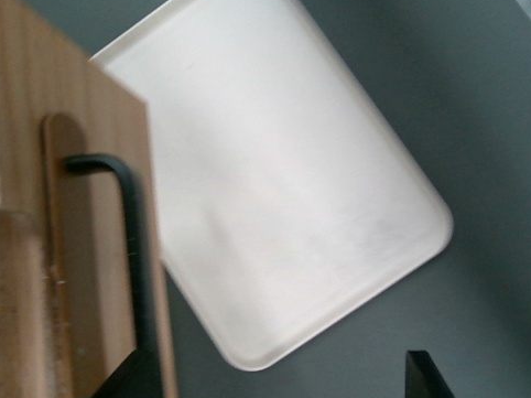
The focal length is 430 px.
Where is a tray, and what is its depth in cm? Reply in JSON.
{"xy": [295, 206], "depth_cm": 45.3}
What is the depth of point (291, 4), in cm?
46.4
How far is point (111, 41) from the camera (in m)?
0.476
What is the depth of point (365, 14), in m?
0.458
